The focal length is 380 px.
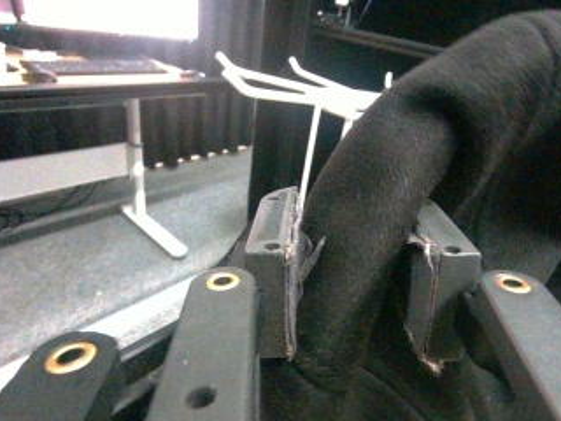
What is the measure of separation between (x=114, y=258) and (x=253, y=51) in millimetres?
1493

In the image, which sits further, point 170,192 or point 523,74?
point 170,192

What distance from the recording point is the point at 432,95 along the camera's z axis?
10.2 centimetres

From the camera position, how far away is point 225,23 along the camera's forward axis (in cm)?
216.5

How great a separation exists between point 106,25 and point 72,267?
91.2 cm

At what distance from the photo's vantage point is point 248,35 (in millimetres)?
2313

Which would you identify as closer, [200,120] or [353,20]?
[353,20]

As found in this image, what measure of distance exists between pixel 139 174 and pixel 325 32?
1.00 meters

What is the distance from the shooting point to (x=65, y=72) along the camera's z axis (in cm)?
113.7

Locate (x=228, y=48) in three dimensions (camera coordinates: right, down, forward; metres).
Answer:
(-0.296, -0.949, 2.251)

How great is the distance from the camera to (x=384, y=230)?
0.09 m

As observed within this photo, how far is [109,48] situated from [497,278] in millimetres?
1837

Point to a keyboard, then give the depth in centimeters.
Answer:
(88, 67), 124.7 centimeters

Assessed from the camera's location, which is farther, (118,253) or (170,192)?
(170,192)

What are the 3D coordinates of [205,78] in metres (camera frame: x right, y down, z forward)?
(-0.236, -0.425, 1.243)

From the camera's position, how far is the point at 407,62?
120.6 centimetres

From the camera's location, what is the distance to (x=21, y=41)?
1.42 metres

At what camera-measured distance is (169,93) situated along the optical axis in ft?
3.70
